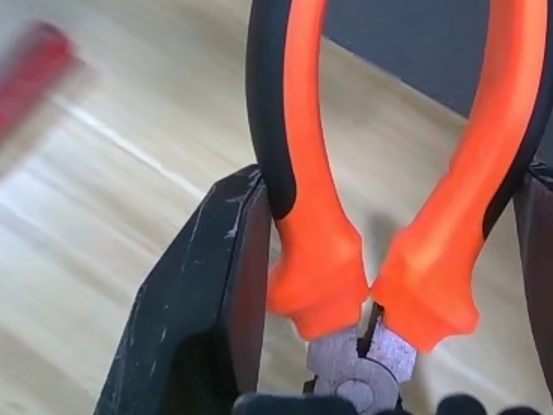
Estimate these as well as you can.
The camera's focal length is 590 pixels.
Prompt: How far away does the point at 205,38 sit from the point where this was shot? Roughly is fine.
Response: Around 29 cm.

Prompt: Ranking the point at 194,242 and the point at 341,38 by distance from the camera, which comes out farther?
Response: I'd go with the point at 341,38.

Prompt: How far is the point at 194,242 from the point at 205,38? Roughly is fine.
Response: 21 cm

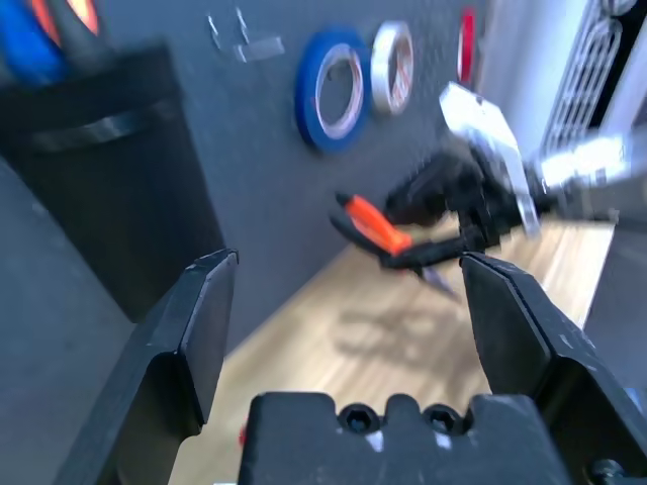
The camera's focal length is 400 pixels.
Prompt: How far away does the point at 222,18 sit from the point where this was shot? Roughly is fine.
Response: Around 28 cm.

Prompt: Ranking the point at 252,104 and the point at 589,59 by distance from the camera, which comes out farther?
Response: I'd go with the point at 589,59.

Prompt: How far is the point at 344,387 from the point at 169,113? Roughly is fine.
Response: 31 cm

